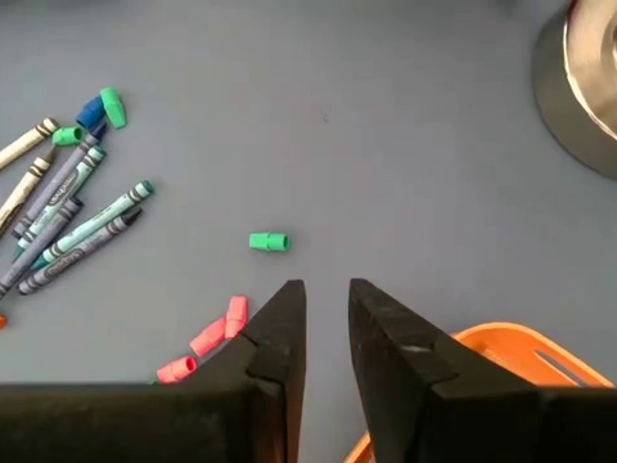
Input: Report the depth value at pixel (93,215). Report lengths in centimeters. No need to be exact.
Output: 26 cm
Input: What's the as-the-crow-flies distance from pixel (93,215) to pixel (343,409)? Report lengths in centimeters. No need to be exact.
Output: 19 cm
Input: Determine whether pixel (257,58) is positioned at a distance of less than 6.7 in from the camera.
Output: No
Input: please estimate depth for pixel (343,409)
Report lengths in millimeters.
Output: 235 mm
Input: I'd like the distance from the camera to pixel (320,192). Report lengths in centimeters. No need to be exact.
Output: 25 cm
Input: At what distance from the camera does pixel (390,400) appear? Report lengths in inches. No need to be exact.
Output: 3 in
